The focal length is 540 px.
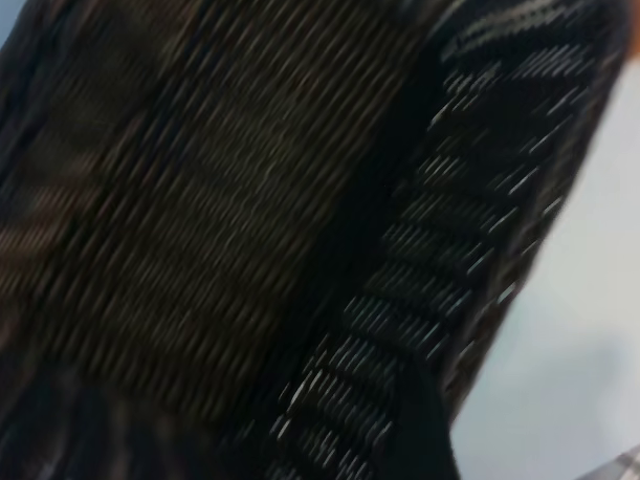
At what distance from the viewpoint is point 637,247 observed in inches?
8.81

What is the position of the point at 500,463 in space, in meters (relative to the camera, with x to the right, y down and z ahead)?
(0.068, 0.084, 0.208)

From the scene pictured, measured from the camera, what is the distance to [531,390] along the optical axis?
0.21 meters

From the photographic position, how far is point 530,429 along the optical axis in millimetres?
211

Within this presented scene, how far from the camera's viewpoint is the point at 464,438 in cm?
20.1

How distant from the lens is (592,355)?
8.63 inches

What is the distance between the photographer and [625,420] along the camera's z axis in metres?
0.23

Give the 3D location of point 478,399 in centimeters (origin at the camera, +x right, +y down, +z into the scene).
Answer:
(5.8, 5.8, 20.1)

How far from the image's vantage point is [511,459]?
0.21 m

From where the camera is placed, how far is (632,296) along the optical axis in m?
0.22

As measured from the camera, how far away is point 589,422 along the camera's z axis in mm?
223

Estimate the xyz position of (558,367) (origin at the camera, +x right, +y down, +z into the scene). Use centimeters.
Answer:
(9.3, 4.9, 21.3)

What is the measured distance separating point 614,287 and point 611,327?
0.053 feet

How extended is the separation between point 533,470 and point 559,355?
4.6 cm
